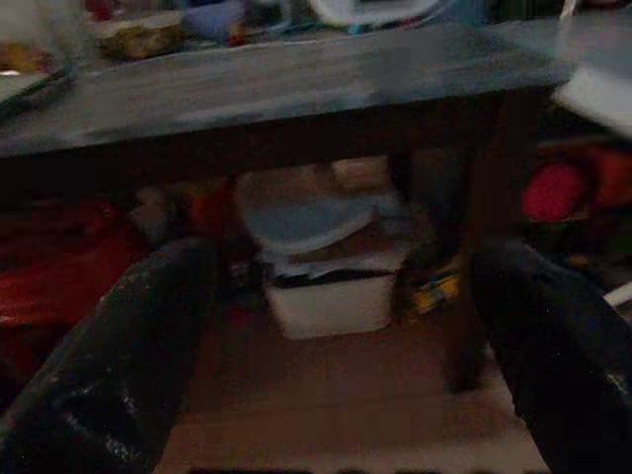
Along the optical axis, what's the offset from the spot at (210,290) to the spot at (381,205)?
(A) 15.9 inches
(B) 34.1 inches
(C) 72.8 inches
(B)
Along the optical axis, what's the offset from the spot at (68,130) to the spot at (351,223)?
(A) 18.6 inches
(B) 26.3 inches
(A)
Along the optical axis, what's the offset from the spot at (135,363) to the spot at (547,228)?
(A) 33.6 inches
(B) 97.7 inches
(C) 57.3 inches
(D) 19.7 inches
(A)
Find the depth of the spot at (52,112).
(A) 7.5 inches
(B) 19.6 inches
(C) 31.6 inches
(D) 12.1 inches
(B)
The spot at (52,112) from the spot at (210,290), distance?
(A) 20.8 inches
(B) 10.4 inches
(A)
